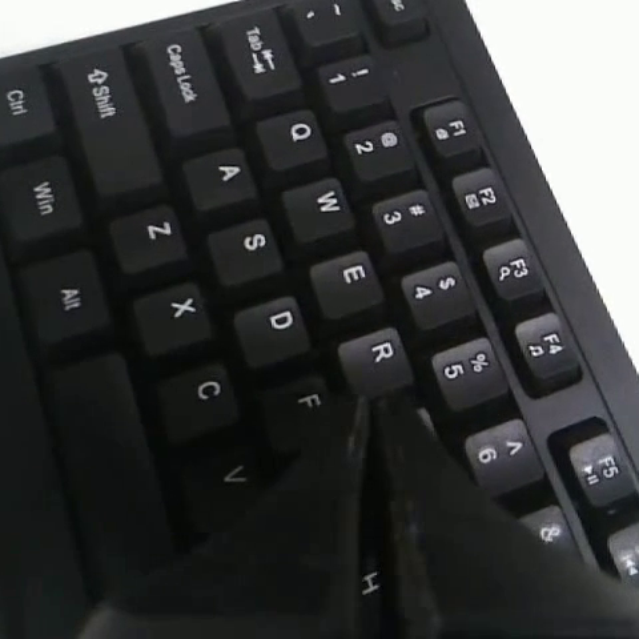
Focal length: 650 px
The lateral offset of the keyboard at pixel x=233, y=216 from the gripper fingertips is 0.03 m left.
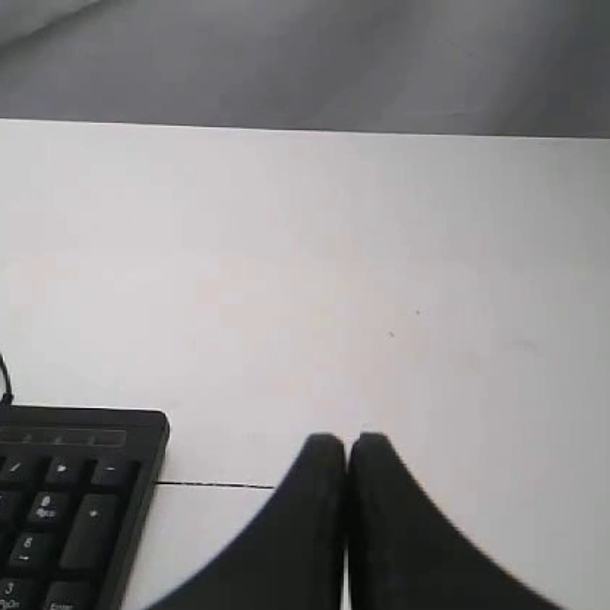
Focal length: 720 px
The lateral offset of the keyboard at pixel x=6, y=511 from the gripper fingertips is 0.13 m left.
